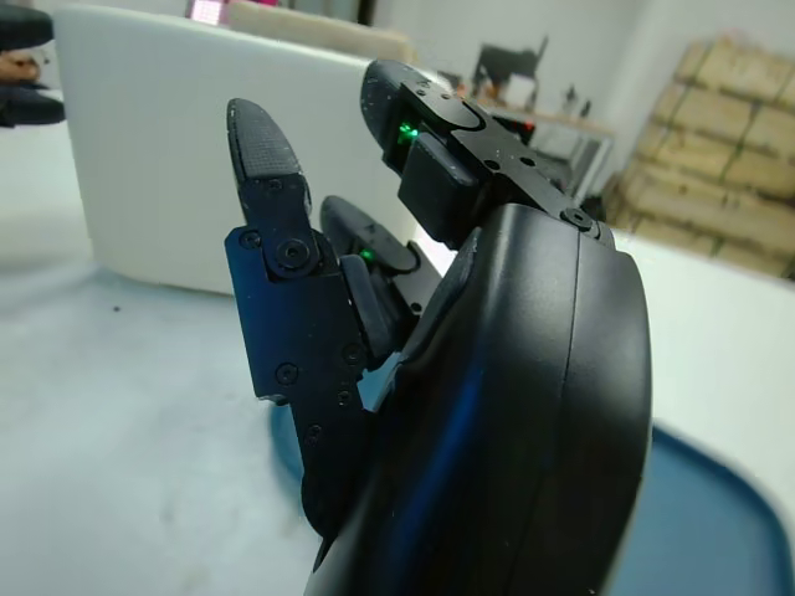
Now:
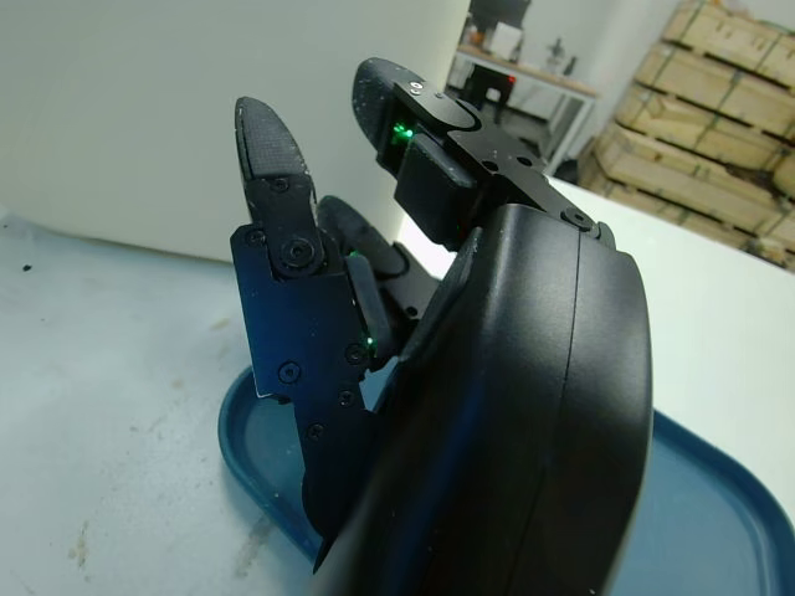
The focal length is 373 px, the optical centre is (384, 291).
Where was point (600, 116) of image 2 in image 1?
[620, 152]
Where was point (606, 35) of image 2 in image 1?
[619, 78]
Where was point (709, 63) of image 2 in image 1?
[726, 99]
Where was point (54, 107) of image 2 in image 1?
[145, 190]
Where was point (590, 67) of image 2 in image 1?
[606, 109]
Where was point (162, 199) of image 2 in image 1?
[223, 256]
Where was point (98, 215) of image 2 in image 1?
[172, 271]
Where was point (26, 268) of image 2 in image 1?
[115, 314]
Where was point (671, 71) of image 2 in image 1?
[688, 108]
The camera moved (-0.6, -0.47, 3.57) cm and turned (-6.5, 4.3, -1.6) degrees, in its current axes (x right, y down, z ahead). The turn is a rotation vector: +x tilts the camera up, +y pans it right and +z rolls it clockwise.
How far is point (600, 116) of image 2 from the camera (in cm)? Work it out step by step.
Same point in image 1: (620, 152)
Lens distortion: small
Without the rotation = (620, 152) rotated by (6.5, -4.3, 1.6) degrees = (597, 115)
Parallax in x = 597 − 600 = -3 px, too small to triangulate
Depth by eye ≈ 311.4 cm
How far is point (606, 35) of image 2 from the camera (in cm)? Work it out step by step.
Same point in image 1: (619, 78)
Lens distortion: small
Without the rotation = (619, 78) rotated by (6.5, -4.3, 1.6) degrees = (603, 36)
Parallax in x = 603 − 606 = -3 px, too small to triangulate
Depth by eye ≈ 293.7 cm
